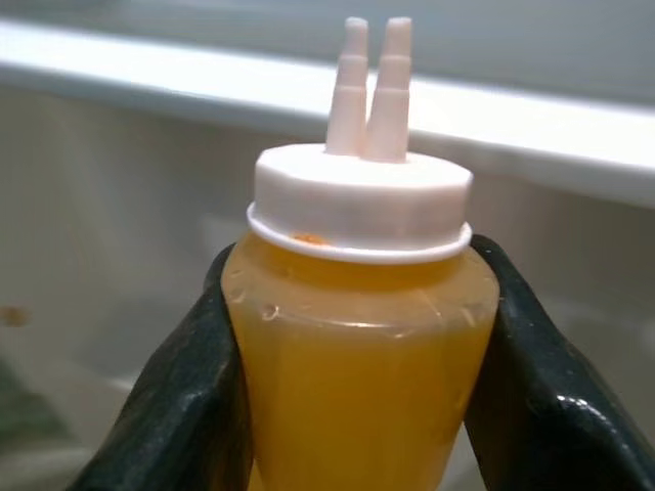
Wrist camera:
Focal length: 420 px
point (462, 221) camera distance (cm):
6.4
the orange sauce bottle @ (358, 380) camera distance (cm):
5.7
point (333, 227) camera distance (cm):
5.7
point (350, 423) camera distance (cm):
6.1
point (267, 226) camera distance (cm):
6.3
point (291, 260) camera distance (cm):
6.1
